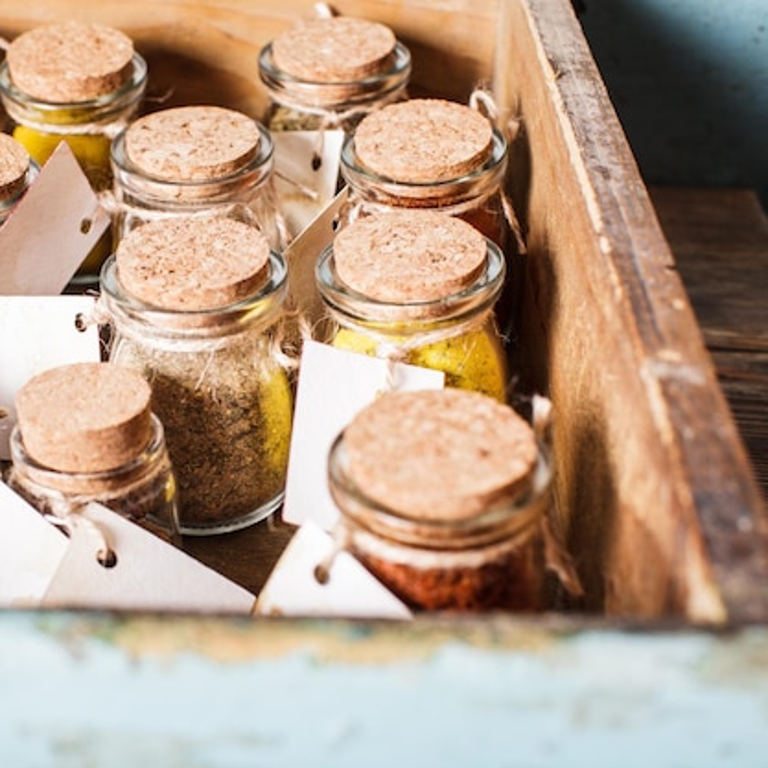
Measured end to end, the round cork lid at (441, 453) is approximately 5 cm.
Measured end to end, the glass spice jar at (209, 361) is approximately 9 cm.
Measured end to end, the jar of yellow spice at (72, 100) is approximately 9 cm.
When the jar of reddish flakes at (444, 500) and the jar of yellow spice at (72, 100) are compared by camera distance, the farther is the jar of yellow spice.
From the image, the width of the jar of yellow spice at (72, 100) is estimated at 5 cm.
